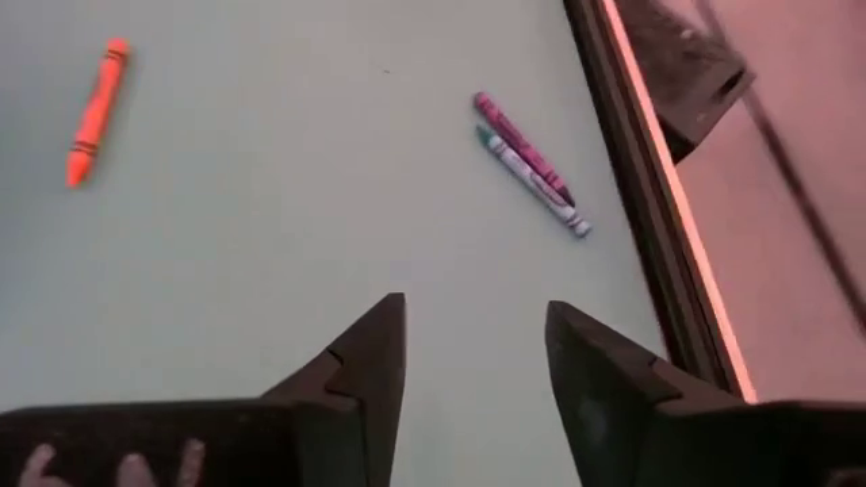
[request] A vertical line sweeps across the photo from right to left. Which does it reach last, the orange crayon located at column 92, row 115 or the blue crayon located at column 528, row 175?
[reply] The orange crayon
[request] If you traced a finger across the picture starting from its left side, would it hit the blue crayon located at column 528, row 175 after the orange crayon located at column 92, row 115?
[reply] Yes
